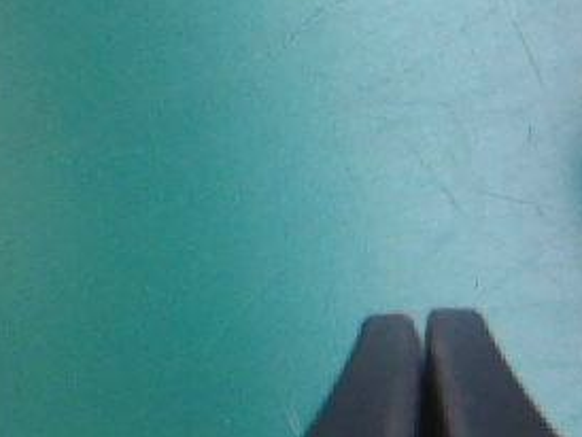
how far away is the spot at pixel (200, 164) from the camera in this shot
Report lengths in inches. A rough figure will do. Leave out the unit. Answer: 14
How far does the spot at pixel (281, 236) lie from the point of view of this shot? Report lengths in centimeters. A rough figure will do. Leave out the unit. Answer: 34
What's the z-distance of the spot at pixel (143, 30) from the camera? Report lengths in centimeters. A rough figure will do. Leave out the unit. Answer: 37
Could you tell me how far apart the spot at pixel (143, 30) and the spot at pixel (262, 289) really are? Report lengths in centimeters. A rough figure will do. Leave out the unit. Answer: 10
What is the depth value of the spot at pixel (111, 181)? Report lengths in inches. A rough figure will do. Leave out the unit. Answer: 14
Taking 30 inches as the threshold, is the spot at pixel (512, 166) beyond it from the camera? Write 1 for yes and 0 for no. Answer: 0
